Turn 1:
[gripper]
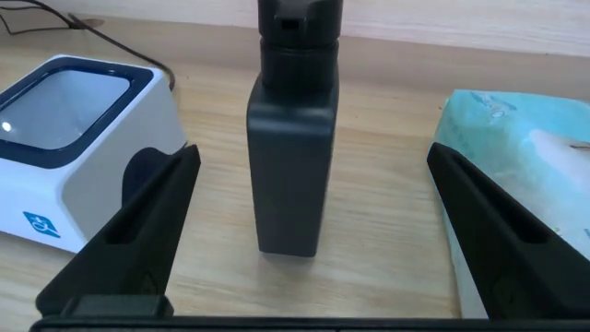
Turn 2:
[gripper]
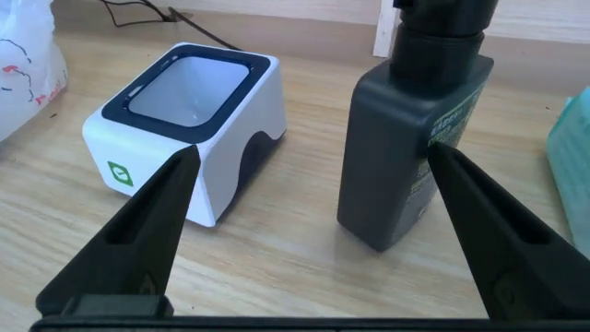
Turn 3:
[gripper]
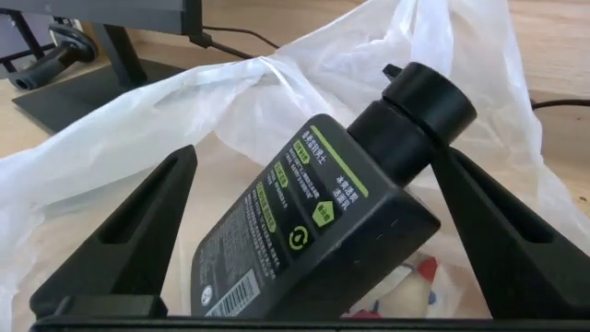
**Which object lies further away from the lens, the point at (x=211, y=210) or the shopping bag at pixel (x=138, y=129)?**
the point at (x=211, y=210)

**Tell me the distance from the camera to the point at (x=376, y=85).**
6.8 in

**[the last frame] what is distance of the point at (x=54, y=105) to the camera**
15.0 in

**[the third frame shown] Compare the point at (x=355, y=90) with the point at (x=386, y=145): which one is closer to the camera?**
the point at (x=386, y=145)

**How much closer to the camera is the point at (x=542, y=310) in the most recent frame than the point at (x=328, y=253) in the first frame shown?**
4.5 in

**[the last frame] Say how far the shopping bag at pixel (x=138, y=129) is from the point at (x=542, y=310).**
6.9 in

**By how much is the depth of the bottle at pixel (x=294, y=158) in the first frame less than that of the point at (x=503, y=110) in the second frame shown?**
6.4 in

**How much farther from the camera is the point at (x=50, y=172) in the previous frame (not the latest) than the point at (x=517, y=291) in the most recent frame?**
6.6 in

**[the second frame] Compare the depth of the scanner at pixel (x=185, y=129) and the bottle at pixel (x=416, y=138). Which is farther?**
the scanner

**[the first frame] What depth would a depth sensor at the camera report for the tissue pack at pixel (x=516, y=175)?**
5.4 in

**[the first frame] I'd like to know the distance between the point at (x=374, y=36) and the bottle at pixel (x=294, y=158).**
14.7 in

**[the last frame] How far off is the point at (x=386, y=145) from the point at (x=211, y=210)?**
5.4 in

